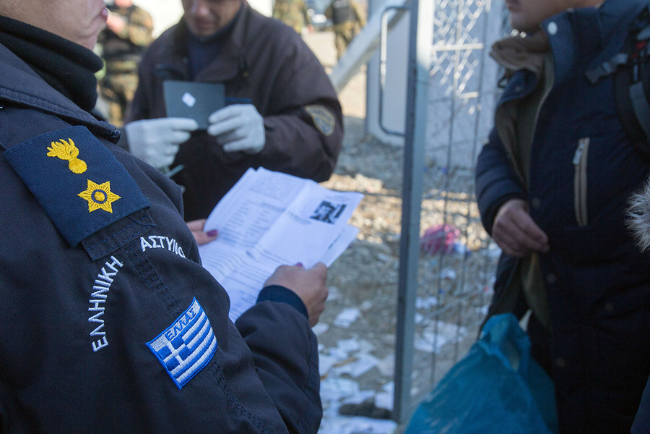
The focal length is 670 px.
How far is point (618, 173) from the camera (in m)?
1.382
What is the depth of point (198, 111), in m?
1.723
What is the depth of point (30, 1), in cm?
98.8
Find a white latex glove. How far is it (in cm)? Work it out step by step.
Location: (158, 139)
Edges: (128, 147), (198, 127)
Size in the image = √((198 − 128)² + (147 − 127)²) = 73 px
Real size ≈ 18.0 cm
Depth = focal length × real size / size in the image = 670 × 18.0 / 73 = 165.2 cm
